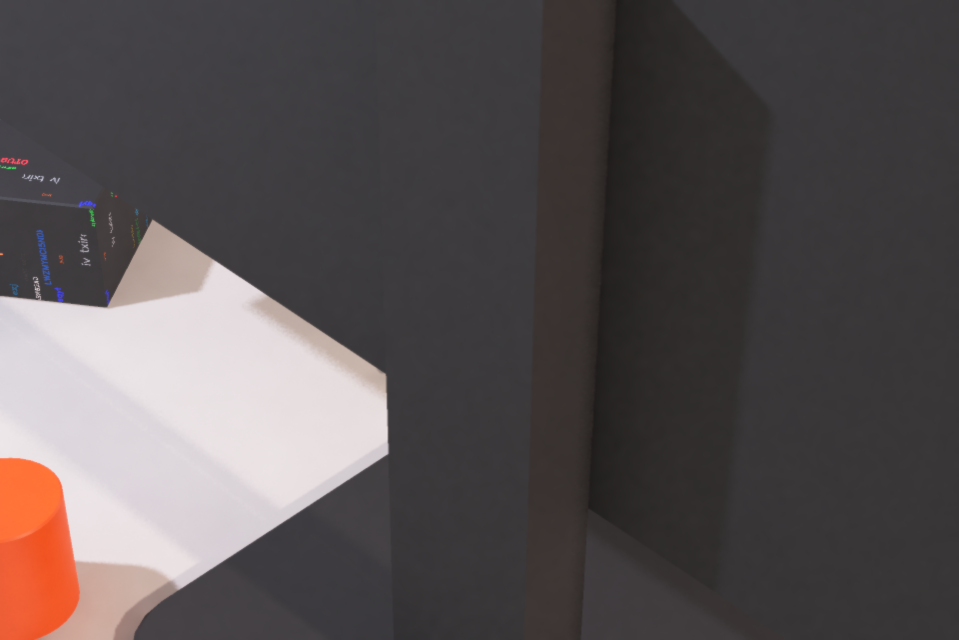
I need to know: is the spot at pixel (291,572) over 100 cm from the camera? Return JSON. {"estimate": false}
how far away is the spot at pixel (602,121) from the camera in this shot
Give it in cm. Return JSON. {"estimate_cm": 47.3}
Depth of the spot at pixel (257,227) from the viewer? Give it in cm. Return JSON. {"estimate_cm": 61.8}
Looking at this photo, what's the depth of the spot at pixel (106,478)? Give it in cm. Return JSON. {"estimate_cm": 71.9}
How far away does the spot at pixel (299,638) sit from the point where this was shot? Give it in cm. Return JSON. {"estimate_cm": 64.4}
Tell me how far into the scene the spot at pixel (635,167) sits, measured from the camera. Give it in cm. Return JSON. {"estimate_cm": 47.8}
